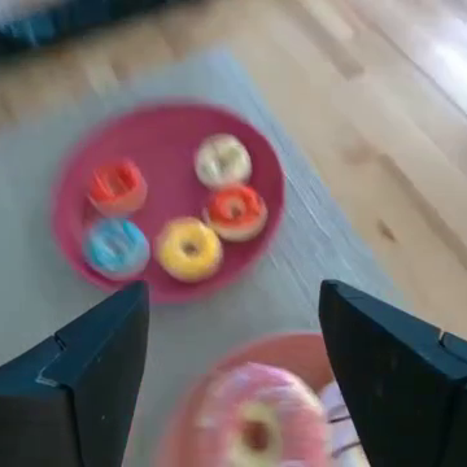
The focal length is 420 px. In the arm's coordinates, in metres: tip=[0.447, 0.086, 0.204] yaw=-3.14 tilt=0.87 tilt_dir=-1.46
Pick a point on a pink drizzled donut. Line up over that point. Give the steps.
Pink drizzled donut: pixel (262, 422)
Spot straight below the gripper: (257, 397)
Offset right in the image ≈ 0.003 m
Offset up in the image ≈ -0.014 m
Image right, in the arm's axes = (cos(yaw), sin(yaw)) = (cos(-3.14), sin(-3.14)) = (-1.000, -0.002)
Image up, in the arm's axes = (-sin(yaw), cos(yaw)) = (0.002, -1.000)
Move = offset right × image right + offset up × image up = 0.003 × (-1.000, -0.002) + (-0.014) × (0.002, -1.000) = (-0.003, 0.014) m
Target = tip + move = (0.447, 0.086) + (-0.003, 0.014) = (0.444, 0.100) m
Length of the move = √((-0.003)² + 0.014²) = 0.014 m
Lined up before moving (within 0.02 m)? 0.014 < 0.02, so yes
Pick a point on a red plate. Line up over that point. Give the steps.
Red plate: pixel (156, 135)
Spot straight below the gripper: (257, 397)
Offset right in the image ≈ -0.083 m
Offset up in the image ≈ 0.241 m
Image right, in the arm's axes = (cos(yaw), sin(yaw)) = (cos(-3.14), sin(-3.14)) = (-1.000, -0.002)
Image up, in the arm's axes = (-sin(yaw), cos(yaw)) = (0.002, -1.000)
Move = offset right × image right + offset up × image up = -0.083 × (-1.000, -0.002) + 0.241 × (0.002, -1.000) = (0.083, -0.241) m
Target = tip + move = (0.447, 0.086) + (0.083, -0.241) = (0.530, -0.155) m
Length of the move = √(0.083² + (-0.241)²) = 0.255 m
Lined up before moving (within 0.02 m)? 0.255 ≥ 0.02, so no
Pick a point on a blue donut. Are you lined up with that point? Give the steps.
Blue donut: pixel (116, 247)
Spot straight below the gripper: (257, 397)
Offset right in the image ≈ -0.107 m
Offset up in the image ≈ 0.119 m
Image right, in the arm's axes = (cos(yaw), sin(yaw)) = (cos(-3.14), sin(-3.14)) = (-1.000, -0.002)
Image up, in the arm's axes = (-sin(yaw), cos(yaw)) = (0.002, -1.000)
Move = offset right × image right + offset up × image up = -0.107 × (-1.000, -0.002) + 0.119 × (0.002, -1.000) = (0.107, -0.119) m
Target = tip + move = (0.447, 0.086) + (0.107, -0.119) = (0.554, -0.033) m
Length of the move = √(0.107² + (-0.119)²) = 0.160 m
Lined up (within 0.02 m)? 0.160 ≥ 0.02, so no
